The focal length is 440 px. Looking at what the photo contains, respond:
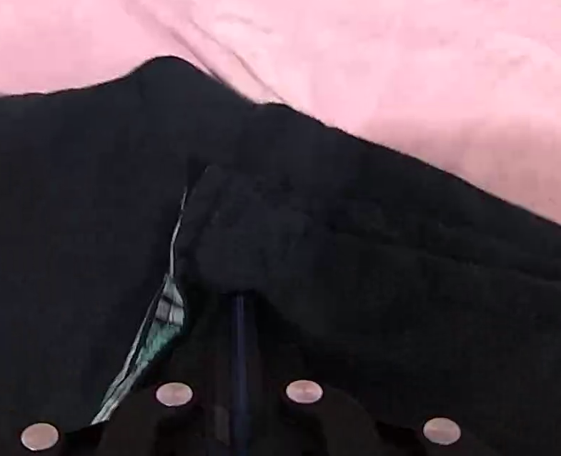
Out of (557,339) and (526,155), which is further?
(526,155)

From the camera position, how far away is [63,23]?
218 mm

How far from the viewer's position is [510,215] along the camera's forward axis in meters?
0.138

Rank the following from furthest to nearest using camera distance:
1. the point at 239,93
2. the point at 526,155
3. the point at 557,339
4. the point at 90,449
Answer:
the point at 239,93 > the point at 526,155 > the point at 557,339 > the point at 90,449

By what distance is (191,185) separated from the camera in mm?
155

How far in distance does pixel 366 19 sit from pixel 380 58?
0.022 m

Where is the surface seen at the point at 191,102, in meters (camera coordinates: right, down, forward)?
(-0.035, -0.050, 0.169)

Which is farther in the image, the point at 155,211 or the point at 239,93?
the point at 239,93

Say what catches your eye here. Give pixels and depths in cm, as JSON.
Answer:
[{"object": "pink floral bedsheet", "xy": [316, 30], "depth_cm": 18.4}]

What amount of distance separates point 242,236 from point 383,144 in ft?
0.219

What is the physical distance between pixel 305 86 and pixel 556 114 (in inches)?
4.32

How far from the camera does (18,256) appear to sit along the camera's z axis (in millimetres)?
162

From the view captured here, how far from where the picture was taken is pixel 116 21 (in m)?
0.208

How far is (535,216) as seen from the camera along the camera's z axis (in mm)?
136

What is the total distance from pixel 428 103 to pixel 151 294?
130 mm

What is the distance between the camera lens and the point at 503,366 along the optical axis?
122mm

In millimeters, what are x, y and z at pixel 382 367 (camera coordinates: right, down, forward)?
(31, 42, 127)

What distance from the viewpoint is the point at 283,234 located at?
0.142 m
